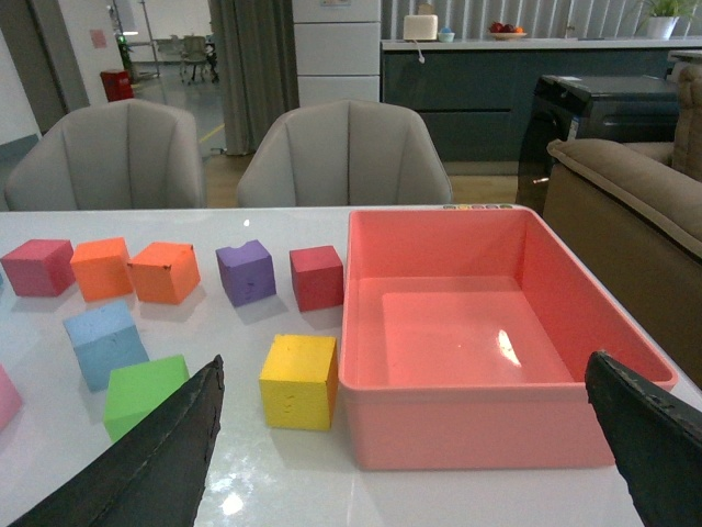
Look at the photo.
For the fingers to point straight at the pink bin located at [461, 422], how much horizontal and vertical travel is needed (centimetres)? 7.4 cm right; 19.6 cm down.
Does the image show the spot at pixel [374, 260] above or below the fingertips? Above.
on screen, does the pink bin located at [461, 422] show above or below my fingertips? Below.
